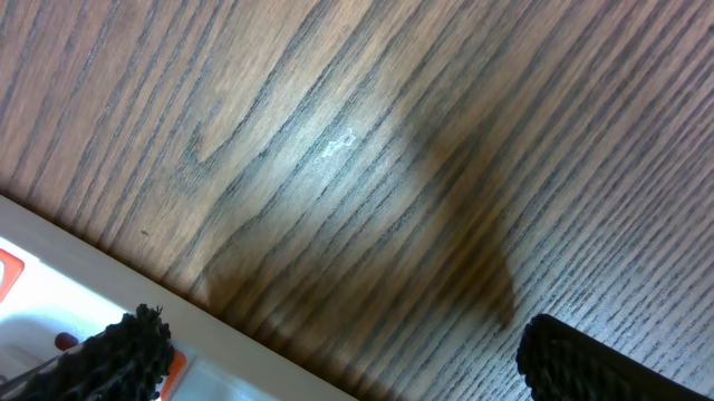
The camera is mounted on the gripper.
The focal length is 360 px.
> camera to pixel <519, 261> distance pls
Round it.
10 centimetres.
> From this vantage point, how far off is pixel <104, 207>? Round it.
12 centimetres.
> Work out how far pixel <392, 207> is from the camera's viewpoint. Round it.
11 centimetres.
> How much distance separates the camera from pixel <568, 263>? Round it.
10 centimetres.
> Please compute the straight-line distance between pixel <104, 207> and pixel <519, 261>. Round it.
13 centimetres.
